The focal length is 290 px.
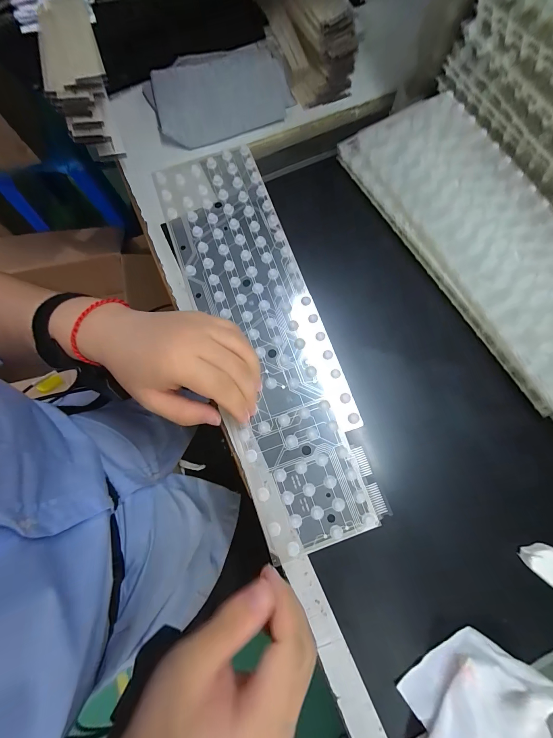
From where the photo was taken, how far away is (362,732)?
209 mm

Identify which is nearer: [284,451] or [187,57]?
[284,451]

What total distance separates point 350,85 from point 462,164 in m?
0.180

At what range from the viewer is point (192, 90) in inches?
12.86

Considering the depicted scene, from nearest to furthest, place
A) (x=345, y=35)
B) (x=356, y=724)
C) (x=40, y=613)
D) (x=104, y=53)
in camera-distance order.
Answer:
(x=40, y=613) < (x=356, y=724) < (x=104, y=53) < (x=345, y=35)

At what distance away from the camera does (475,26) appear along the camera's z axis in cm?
26.9

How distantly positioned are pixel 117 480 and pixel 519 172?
52.2cm

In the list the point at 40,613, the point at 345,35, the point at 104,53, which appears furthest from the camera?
the point at 345,35

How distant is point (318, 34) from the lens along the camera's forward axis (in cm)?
31.2

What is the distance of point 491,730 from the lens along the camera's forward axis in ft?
0.612

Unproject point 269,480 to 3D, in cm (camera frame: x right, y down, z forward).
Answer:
(-0.6, 9.5, 24.4)

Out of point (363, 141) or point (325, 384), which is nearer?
point (325, 384)

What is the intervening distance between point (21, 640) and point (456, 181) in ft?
1.595

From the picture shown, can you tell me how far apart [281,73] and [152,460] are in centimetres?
48.8

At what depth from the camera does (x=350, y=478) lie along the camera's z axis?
24.3 centimetres

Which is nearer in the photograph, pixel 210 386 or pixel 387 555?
pixel 210 386

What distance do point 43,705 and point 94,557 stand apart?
8.0cm

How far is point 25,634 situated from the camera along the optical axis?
0.559ft

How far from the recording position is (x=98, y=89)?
251mm

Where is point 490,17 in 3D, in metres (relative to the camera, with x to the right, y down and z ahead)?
(0.192, -0.316, 0.258)

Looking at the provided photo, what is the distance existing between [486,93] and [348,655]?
52.8 centimetres

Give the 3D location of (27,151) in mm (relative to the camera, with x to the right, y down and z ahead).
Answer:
(-571, -497, 656)

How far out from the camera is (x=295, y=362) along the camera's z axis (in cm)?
26.6
